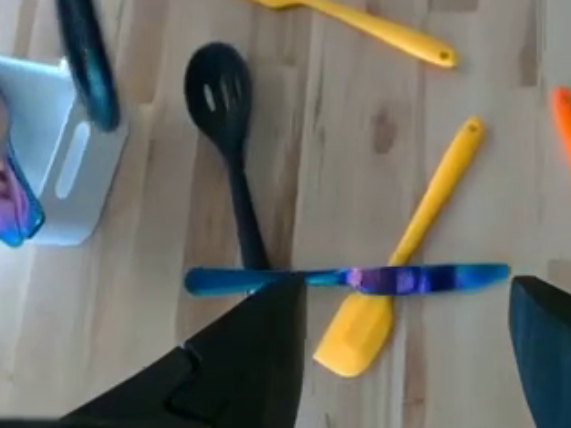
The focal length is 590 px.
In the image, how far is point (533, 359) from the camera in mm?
91

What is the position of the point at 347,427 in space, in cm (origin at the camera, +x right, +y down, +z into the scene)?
(4.4, 14.8, 40.8)

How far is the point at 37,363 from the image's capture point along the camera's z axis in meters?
0.49

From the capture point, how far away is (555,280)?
38.3 centimetres

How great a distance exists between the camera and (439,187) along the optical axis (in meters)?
0.41

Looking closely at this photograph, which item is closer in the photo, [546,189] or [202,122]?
[546,189]

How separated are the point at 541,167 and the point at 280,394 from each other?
0.37 metres

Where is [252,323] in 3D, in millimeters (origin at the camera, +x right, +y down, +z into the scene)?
(-4, 15, 84)

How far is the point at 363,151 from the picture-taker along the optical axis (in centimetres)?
44.3

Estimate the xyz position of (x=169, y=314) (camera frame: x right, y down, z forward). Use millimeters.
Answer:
(-88, 77, 465)

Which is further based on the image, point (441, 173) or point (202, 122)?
point (202, 122)

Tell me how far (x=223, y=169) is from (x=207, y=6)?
0.486ft

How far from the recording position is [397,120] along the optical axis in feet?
1.44

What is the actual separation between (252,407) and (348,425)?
0.36m

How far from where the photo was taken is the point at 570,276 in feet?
1.25

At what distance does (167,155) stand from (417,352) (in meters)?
0.25

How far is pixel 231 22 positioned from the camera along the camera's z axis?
1.643 ft

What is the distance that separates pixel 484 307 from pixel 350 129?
0.17m

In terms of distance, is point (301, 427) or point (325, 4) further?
point (325, 4)

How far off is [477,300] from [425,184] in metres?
0.09

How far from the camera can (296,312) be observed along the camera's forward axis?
94mm
